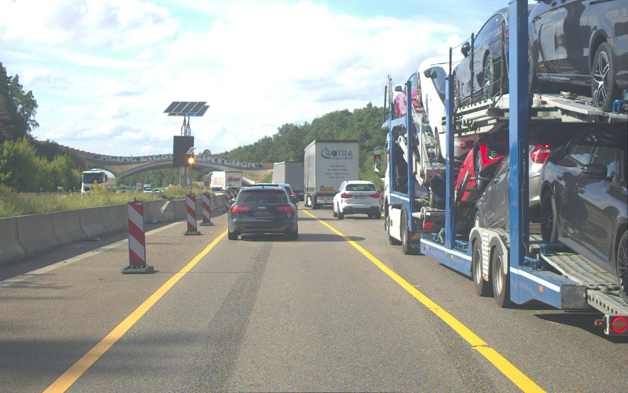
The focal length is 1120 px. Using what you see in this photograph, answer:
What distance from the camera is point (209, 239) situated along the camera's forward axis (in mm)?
29761

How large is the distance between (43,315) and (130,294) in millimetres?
2538

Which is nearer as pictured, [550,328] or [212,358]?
[212,358]

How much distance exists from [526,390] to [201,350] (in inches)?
128

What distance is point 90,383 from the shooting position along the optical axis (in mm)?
8501

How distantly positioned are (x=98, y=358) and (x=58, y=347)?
0.62 meters

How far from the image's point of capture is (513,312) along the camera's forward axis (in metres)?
13.1

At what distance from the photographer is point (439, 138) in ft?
71.0

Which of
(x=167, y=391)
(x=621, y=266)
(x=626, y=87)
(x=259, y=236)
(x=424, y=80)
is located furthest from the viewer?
(x=259, y=236)

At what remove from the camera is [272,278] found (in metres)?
17.8

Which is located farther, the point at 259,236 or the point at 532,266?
the point at 259,236

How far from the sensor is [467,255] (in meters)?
16.5

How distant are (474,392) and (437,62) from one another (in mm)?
15467

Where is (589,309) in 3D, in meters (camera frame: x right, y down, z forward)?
(2.46, 1.03, 9.92)

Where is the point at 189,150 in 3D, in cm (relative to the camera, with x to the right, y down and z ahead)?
(-830, -285, 7590)

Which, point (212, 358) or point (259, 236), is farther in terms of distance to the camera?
point (259, 236)

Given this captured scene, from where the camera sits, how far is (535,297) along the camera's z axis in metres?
11.8

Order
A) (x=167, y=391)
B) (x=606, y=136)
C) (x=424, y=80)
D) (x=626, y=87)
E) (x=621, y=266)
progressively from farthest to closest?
(x=424, y=80) > (x=606, y=136) > (x=621, y=266) > (x=626, y=87) > (x=167, y=391)

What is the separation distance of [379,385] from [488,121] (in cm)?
760

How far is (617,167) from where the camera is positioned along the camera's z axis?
1068 centimetres

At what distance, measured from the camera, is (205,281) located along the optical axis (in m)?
17.1

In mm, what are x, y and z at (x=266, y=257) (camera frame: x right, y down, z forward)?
(-915, 1305, 22750)

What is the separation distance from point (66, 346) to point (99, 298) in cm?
444
